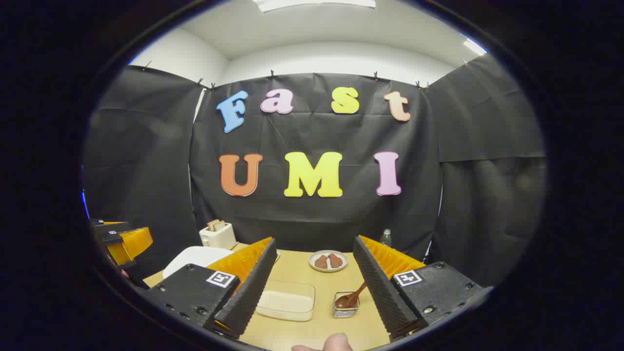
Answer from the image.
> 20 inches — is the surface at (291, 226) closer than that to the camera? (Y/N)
N
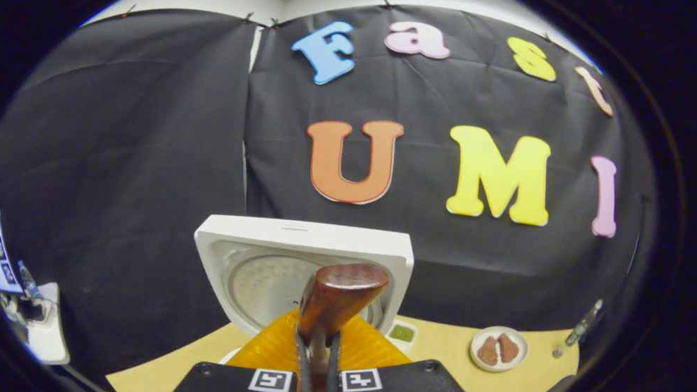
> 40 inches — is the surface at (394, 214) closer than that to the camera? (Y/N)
Y
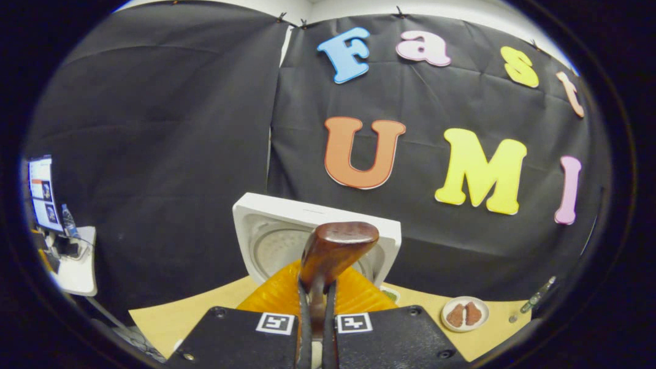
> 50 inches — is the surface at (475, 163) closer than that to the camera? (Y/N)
Y
